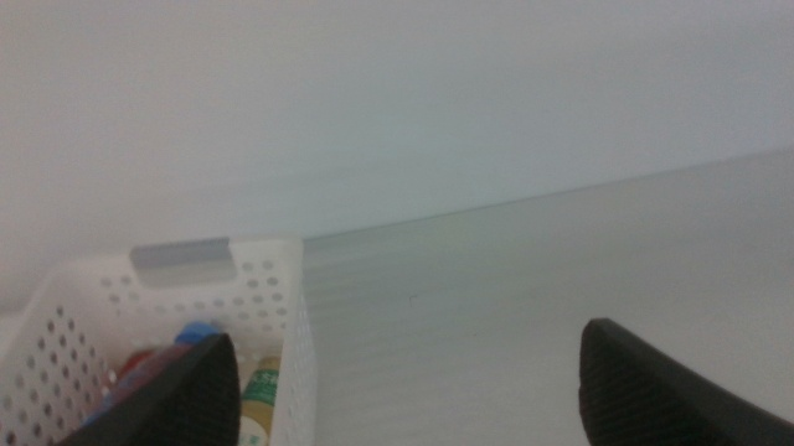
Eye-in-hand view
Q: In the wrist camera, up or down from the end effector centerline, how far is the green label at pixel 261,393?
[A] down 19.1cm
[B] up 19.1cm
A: [A] down 19.1cm
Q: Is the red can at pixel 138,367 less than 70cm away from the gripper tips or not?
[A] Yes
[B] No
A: [A] Yes
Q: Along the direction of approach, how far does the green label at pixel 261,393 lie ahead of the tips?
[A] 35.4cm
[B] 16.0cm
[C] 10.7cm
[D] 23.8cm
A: [D] 23.8cm
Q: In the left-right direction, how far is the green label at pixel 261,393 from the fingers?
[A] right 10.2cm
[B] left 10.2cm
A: [B] left 10.2cm
